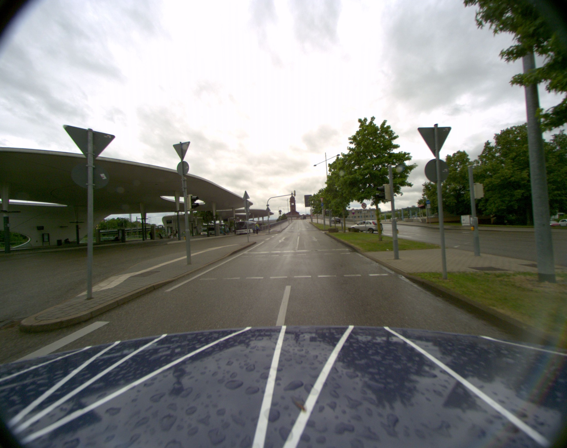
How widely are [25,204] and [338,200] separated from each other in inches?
1928

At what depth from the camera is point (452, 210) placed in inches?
1219

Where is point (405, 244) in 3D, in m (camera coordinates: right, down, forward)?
(7.27, 1.10, 11.99)

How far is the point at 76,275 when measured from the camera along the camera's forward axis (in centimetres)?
786

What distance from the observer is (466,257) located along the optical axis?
821 cm

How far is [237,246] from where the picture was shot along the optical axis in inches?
590

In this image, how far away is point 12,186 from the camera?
62.2 feet

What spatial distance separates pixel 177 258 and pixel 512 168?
112 feet

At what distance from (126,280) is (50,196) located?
99.4 feet

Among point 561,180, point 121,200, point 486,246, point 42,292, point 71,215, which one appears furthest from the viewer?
point 71,215

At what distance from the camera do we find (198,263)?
29.0ft

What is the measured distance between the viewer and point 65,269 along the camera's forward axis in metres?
9.43

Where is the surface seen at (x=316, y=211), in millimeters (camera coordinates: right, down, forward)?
(7962, -3754, 49816)

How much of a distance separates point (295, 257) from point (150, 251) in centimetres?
1265

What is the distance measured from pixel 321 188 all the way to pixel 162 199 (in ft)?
98.1

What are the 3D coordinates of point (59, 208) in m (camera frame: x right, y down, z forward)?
(-41.21, -3.18, 36.48)

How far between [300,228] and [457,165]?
88.2 ft

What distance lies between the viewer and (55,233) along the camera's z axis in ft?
127

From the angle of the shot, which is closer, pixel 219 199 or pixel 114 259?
pixel 114 259

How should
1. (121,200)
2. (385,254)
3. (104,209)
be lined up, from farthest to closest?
(104,209) > (121,200) > (385,254)

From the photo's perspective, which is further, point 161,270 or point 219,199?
point 219,199

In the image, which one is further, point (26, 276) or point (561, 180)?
point (561, 180)

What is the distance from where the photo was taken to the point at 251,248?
1392 centimetres
